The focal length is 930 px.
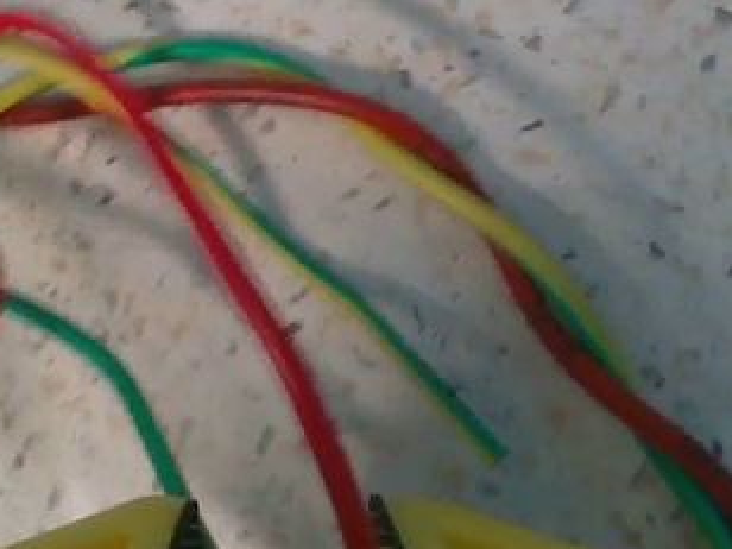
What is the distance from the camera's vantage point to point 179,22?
0.119m

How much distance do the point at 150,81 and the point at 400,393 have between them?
0.051 m

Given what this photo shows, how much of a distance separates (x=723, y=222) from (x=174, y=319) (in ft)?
0.218

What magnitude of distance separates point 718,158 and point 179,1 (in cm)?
6.9

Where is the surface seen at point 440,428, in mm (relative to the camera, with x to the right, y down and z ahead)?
(9, 18, 114)

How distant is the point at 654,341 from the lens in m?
0.110

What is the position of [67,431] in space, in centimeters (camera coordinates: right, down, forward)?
(-3.9, 2.1, 12.2)

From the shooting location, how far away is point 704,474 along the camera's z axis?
0.350 ft

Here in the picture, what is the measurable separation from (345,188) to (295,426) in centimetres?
3.0

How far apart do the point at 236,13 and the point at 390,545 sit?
0.068 meters

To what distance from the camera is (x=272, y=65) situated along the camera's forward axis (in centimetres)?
11.6

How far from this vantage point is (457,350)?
11.3 centimetres

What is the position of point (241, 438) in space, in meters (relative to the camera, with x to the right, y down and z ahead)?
(-0.016, 0.020, 0.118)

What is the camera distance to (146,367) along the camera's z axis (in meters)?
0.120

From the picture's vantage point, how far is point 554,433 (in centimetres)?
11.1

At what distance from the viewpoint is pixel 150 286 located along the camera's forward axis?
0.392ft

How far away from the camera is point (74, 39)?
12.1 centimetres
